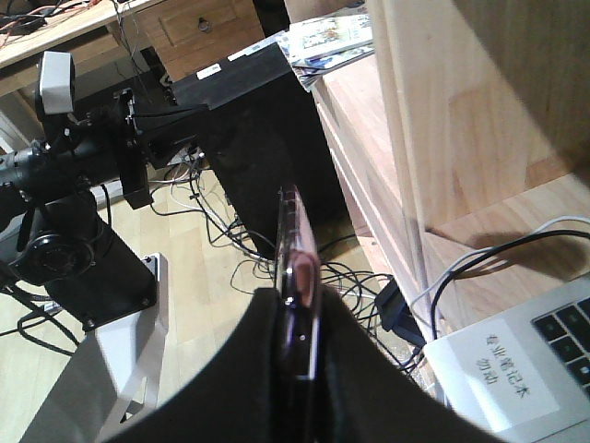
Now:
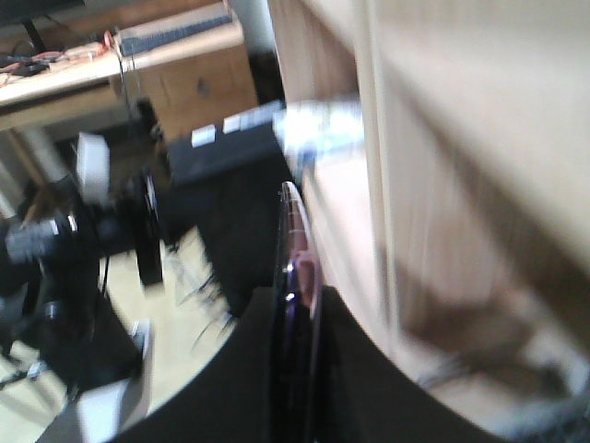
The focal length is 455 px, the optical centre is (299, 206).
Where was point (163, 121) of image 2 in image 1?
[169, 67]
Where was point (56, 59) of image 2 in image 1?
[52, 13]
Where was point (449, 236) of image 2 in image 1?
[475, 106]
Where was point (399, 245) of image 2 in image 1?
[416, 123]
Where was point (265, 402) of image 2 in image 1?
on the gripper
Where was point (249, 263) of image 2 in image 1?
[270, 202]
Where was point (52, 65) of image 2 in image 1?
[48, 20]
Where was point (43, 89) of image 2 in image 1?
[43, 43]
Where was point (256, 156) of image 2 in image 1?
[265, 86]
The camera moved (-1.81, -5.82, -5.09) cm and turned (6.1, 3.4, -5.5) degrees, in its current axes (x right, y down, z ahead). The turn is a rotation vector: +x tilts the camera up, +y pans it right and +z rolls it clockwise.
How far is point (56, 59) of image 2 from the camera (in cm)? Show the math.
Match in image 1: (52, 13)
Lens distortion: small
With the camera's turn undone = (52, 13) rotated by (-6.1, -3.4, 5.5) degrees = (45, 39)
Disparity in y = 39 − 59 = -20 px
Pixels from centre = 39 − 206 = -167 px
Depth = (focal length × move down − pixels from centre × move ahead) ÷ disparity = (455 × (-5.82) − (-167) × (-5.09)) ÷ (-20) = (-2648.1 − 850.03) ÷ (-20) = -3498.13 ÷ (-20) = 174.9 cm
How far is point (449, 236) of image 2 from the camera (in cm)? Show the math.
Match in image 1: (475, 106)
Lens distortion: small
With the camera's turn undone = (475, 106) rotated by (-6.1, -3.4, 5.5) degrees = (448, 173)
Disparity in y = 173 − 236 = -63 px
Pixels from centre = 173 − 206 = -33 px
Depth = (focal length × move down − pixels from centre × move ahead) ÷ disparity = (455 × (-5.82) − (-33) × (-5.09)) ÷ (-63) = (-2648.1 − 167.97) ÷ (-63) = -2816.07 ÷ (-63) = 44.7 cm
